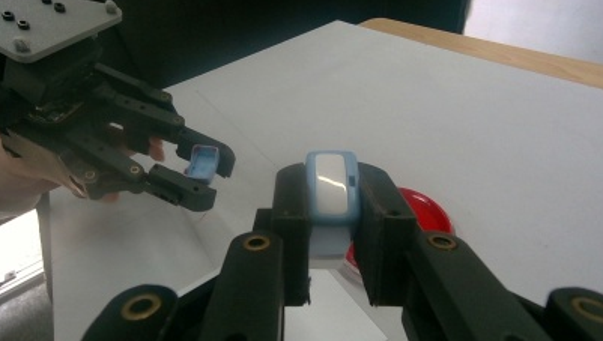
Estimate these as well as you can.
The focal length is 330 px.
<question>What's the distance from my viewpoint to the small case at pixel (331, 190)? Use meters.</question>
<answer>That's 0.09 m.</answer>
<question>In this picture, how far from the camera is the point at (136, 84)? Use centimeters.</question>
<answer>It's roughly 22 cm from the lens.</answer>
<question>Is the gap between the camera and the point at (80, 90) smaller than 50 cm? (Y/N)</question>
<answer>Y</answer>
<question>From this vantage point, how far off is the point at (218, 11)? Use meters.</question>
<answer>1.06 m or so.</answer>
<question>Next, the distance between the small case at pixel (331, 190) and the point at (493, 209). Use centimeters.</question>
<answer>Just about 20 cm.</answer>
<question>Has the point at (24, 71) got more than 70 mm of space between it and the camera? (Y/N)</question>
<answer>Y</answer>
